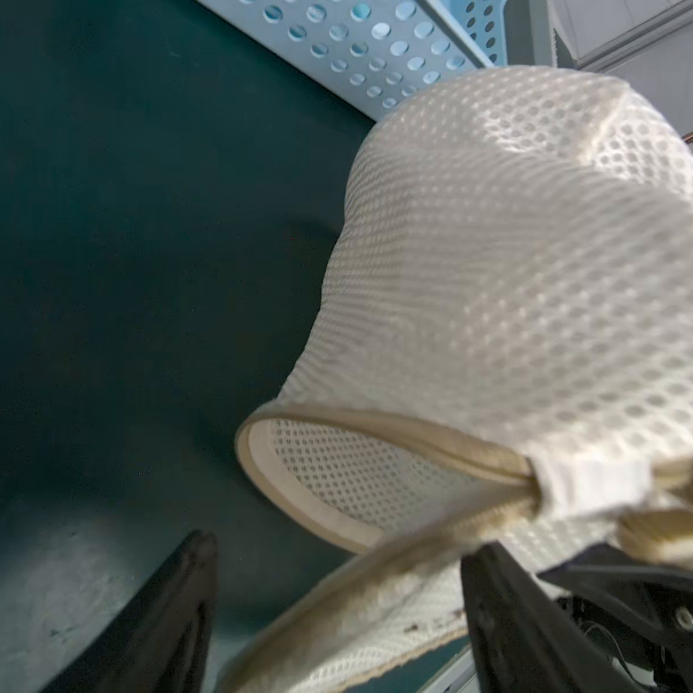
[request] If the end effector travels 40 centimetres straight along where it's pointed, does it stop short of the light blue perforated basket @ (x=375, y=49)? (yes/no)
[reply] No
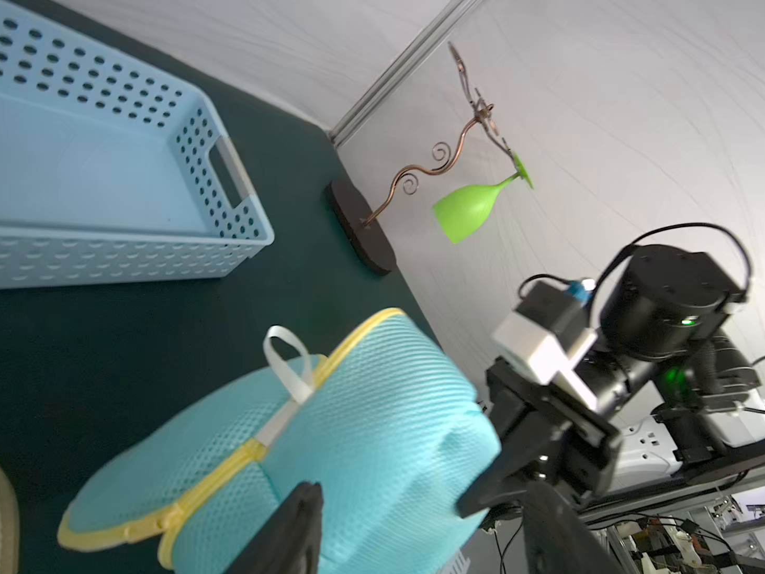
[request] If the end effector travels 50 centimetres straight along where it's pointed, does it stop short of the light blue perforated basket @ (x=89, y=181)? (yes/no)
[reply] No
